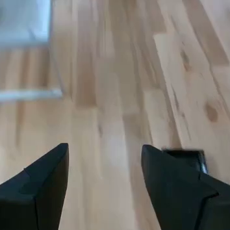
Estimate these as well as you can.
Depth reading at the small square plate @ [186, 156]?
A: 32.0 centimetres
B: 57.4 centimetres
A
Give me the side offset to the small square plate @ [186, 156], measured from the fingertips.
A: left 13.6 centimetres
B: right 13.6 centimetres
B
Vertically, in the gripper's view, how far is the small square plate @ [186, 156] from the jaws' center line?
A: up 10.7 centimetres
B: down 10.7 centimetres
B
